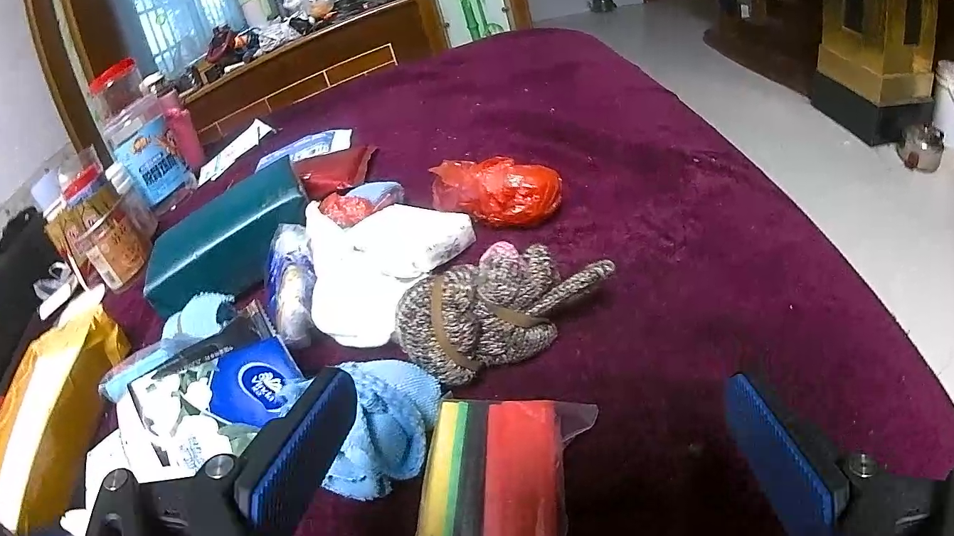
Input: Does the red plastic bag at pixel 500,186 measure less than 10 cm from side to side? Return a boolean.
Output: True
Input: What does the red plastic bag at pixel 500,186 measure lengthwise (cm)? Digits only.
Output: 7.4
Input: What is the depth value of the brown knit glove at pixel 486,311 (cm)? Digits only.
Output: 16.6
